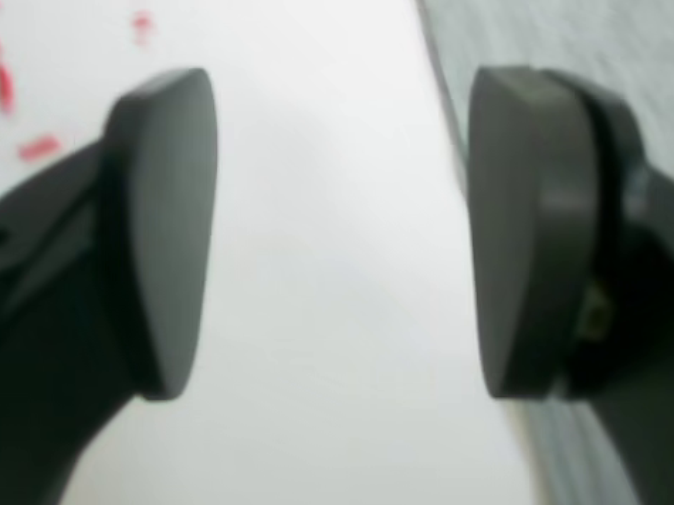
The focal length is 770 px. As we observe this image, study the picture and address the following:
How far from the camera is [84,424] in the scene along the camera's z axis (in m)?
0.092

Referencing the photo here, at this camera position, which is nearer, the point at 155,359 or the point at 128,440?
the point at 155,359

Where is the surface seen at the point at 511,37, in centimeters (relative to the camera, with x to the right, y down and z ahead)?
(5.5, -6.7, 23.4)

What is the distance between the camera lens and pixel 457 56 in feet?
0.787

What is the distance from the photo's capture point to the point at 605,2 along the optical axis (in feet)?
0.732

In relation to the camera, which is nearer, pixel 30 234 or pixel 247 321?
pixel 30 234

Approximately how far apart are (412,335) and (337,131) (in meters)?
0.073

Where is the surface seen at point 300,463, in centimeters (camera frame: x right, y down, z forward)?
(-1.1, 6.2, 24.2)

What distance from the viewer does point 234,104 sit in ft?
0.911

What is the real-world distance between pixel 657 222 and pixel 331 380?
166mm

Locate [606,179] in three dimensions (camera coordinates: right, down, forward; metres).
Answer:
(0.031, -0.008, 0.086)

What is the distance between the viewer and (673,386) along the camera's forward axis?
0.274ft

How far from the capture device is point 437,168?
0.781 ft

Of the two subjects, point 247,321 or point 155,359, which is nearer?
point 155,359

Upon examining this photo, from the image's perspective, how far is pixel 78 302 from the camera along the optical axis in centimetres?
8.7

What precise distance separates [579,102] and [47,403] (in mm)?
69

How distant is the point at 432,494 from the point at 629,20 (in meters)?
0.148

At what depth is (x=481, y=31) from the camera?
0.238 m

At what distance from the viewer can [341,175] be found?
0.253 m

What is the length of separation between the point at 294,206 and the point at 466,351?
0.247 feet

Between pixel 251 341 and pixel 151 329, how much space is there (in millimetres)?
163
